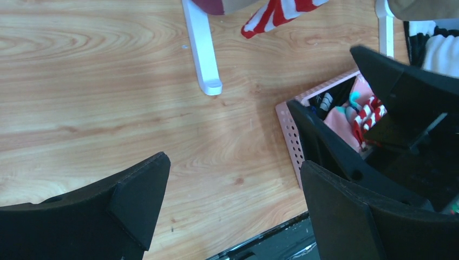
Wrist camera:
Operator: sideways move needed to align with the pink slotted basket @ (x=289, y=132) (centimetres)?
Robot: 10.3 cm to the right
Operator: Along the approach direction, how far is the pink slotted basket past the fingertips (centimetres)?
Robot: about 20.6 cm
